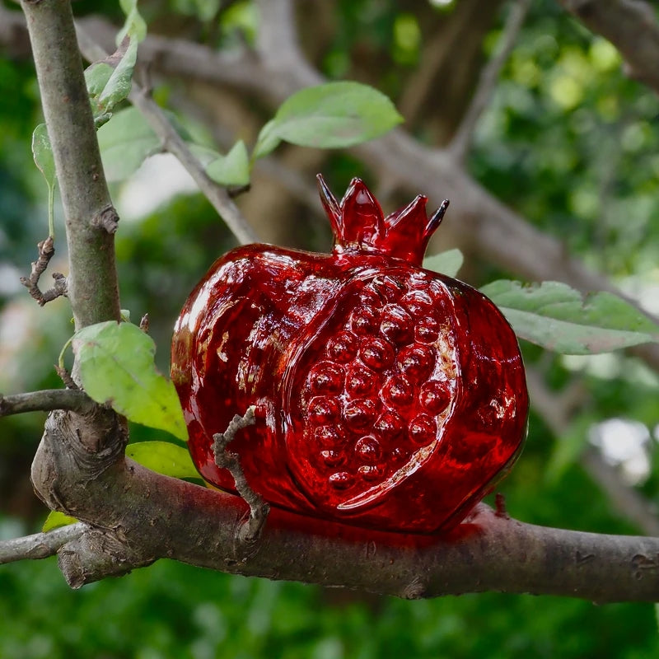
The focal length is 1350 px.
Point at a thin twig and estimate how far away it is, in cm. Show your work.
Location: (178, 148)
Opposite edges: (77, 26), (254, 240)
Span in the image = sqrt((254 - 77)**2 + (240 - 26)**2) = 278 px
Actual span ~ 10.0 cm
Depth = focal length * actual span / span in the image = 1350 * 10.0 / 278 = 48.6 cm
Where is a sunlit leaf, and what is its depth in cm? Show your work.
Location: (332, 116)
Opposite edges: (266, 124), (394, 108)
Span in the image = sqrt((394 - 266)**2 + (124 - 108)**2) = 129 px
Actual span ~ 4.6 cm
Depth = focal length * actual span / span in the image = 1350 * 4.6 / 129 = 48.1 cm
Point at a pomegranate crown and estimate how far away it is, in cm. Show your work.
Location: (379, 228)
Opposite edges: (323, 207), (430, 235)
Span in the image = sqrt((430 - 323)**2 + (235 - 207)**2) = 111 px
Actual span ~ 3.3 cm
Depth = focal length * actual span / span in the image = 1350 * 3.3 / 111 = 40.1 cm
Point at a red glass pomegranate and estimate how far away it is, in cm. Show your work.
Location: (354, 374)
Opposite edges: (191, 297), (517, 451)
Span in the image = sqrt((517 - 191)**2 + (451 - 297)**2) = 361 px
Actual span ~ 9.7 cm
Depth = focal length * actual span / span in the image = 1350 * 9.7 / 361 = 36.3 cm
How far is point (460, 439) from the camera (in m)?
0.360
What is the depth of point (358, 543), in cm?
37.6
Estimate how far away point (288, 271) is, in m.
0.376
